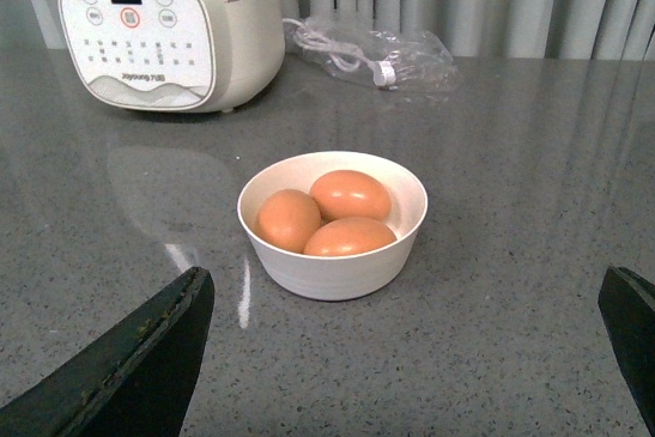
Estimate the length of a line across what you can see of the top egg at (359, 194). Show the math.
Physical span ~ 5.4 cm
Opposite edges: (310, 196), (388, 194)
Span in the image = sqrt((388 - 310)**2 + (196 - 194)**2) = 78 px
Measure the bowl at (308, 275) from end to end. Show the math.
Physical span ~ 11.2 cm
Opposite edges: (242, 225), (419, 225)
Span in the image = 419 - 242 = 177 px
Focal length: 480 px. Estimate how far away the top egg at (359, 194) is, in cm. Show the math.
Depth = focal length * physical span / span in the image = 480 * 5.4 / 78 = 33.2 cm
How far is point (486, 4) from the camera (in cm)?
70.5
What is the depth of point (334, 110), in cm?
54.5
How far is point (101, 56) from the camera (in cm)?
46.6
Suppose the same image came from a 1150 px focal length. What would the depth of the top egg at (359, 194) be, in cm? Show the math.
Depth = focal length * physical span / span in the image = 1150 * 5.4 / 78 = 79.6 cm
